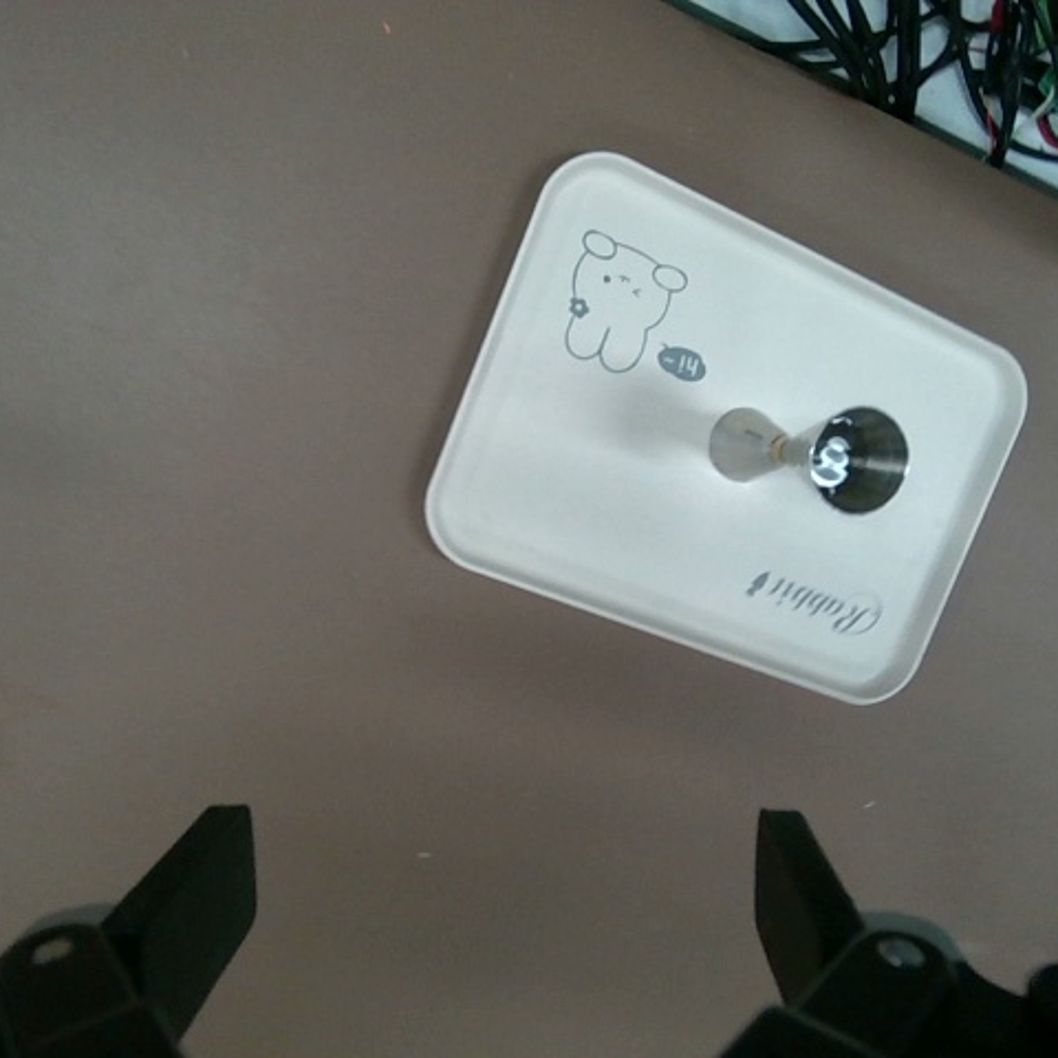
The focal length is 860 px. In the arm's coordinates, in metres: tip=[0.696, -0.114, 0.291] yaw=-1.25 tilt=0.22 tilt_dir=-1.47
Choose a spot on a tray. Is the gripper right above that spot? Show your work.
Tray: at (552, 486)
Spot straight below the gripper: (421, 586)
Offset right in the picture ≈ 0.070 m
Offset up in the picture ≈ 0.050 m
Picture right, in the arm's axes = (cos(yaw), sin(yaw)) = (cos(-1.25), sin(-1.25)) = (0.315, -0.949)
Picture up, in the arm's axes = (-sin(yaw), cos(yaw)) = (0.949, 0.315)
Move = offset right * picture right + offset up * picture up = 0.070 * (0.315, -0.949) + 0.050 * (0.949, 0.315) = (0.070, -0.051) m
New position = tip + move = (0.696, -0.114) + (0.070, -0.051) = (0.766, -0.165) m
Distance to move = sqrt(0.070^2 + (-0.051)^2) = 0.087 m
Lined up (within 0.02 m)? 0.087 >= 0.02, so no
